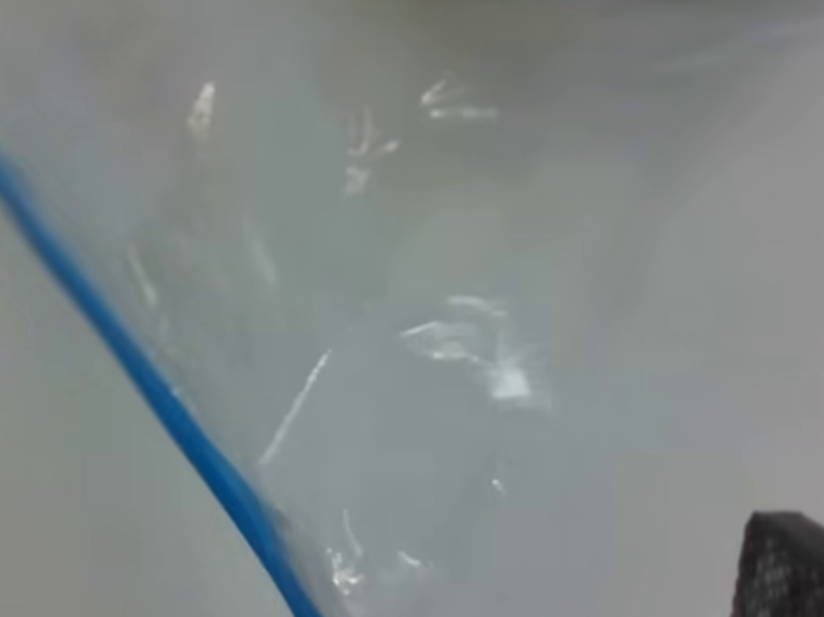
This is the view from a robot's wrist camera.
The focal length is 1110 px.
In camera coordinates, the zipper strip @ (x=99, y=324) has a depth of 36.5 centimetres.
From the hand's current position, the zipper strip @ (x=99, y=324) is to the left.
